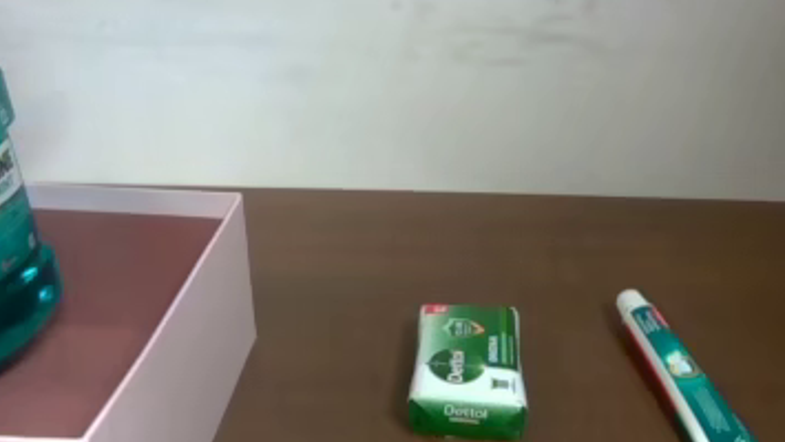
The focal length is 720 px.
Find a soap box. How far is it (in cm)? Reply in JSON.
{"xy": [465, 390], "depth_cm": 34.7}
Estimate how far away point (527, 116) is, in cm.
59.6
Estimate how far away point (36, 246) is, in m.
0.350
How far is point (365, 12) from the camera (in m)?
0.555
